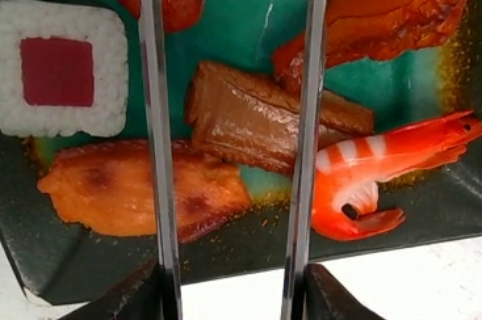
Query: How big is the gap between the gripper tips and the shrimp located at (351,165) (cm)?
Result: 6.1 centimetres
